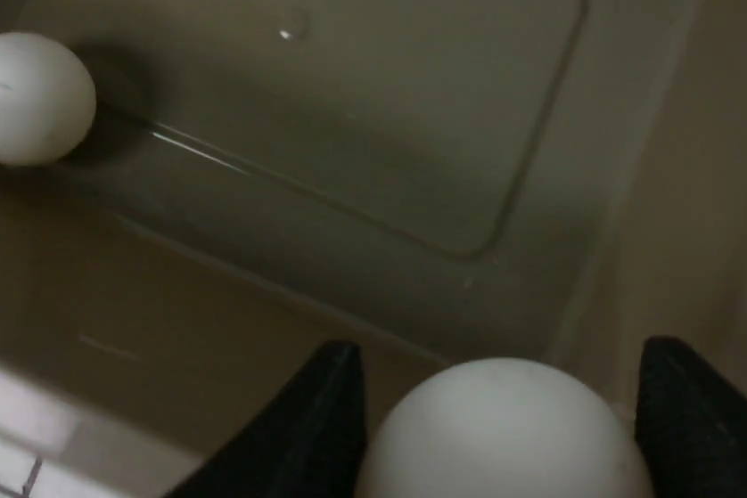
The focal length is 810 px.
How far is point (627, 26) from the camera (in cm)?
26.6
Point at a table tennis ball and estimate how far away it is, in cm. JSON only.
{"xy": [21, 86], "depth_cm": 23.6}
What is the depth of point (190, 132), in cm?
26.6
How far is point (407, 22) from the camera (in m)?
0.27
